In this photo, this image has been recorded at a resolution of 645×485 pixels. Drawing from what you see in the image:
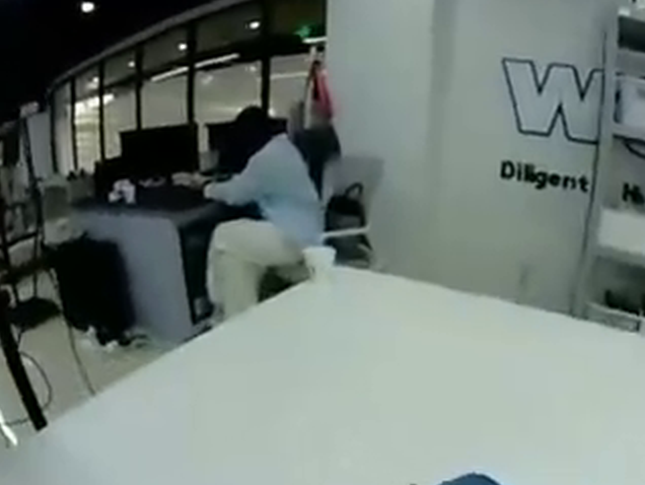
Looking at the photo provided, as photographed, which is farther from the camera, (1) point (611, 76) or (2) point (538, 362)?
(1) point (611, 76)

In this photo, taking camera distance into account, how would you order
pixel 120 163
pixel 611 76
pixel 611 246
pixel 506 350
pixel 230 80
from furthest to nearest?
pixel 230 80 → pixel 120 163 → pixel 611 246 → pixel 611 76 → pixel 506 350

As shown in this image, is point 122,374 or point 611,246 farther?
point 122,374

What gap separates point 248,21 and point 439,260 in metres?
2.79

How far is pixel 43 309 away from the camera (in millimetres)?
2633

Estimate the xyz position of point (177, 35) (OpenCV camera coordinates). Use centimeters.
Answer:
(-157.6, -227.0, 405.9)

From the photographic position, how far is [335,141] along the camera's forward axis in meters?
2.53

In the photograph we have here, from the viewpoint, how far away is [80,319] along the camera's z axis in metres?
2.40

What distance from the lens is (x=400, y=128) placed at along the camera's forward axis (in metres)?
2.39

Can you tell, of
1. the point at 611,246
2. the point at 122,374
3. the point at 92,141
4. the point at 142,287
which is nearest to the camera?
the point at 611,246

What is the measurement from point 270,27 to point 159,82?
5.211 ft

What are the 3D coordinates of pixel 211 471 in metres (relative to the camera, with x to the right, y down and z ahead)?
(-0.135, 0.258, 0.435)

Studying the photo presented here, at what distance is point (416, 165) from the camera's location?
94.21 inches

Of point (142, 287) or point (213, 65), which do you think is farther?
point (213, 65)

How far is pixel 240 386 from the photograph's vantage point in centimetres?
60.5

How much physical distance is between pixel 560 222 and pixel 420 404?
2.08 m

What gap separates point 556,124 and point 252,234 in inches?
69.21

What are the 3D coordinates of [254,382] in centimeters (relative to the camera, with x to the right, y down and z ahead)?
(-10.5, 20.7, 61.7)

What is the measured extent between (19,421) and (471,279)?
2.66 metres

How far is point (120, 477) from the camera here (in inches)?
16.31

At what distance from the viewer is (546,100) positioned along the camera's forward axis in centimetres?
212.6

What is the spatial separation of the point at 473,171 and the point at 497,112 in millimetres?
392

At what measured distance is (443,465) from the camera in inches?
17.05
